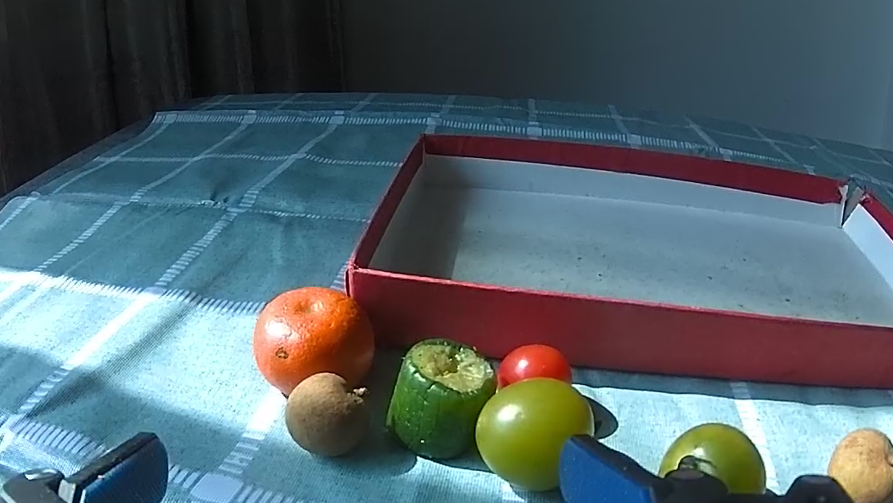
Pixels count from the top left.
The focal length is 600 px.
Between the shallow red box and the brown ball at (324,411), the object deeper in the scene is the shallow red box.
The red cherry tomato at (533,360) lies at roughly 20 centimetres from the camera.
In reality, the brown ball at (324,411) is 3 centimetres wide.
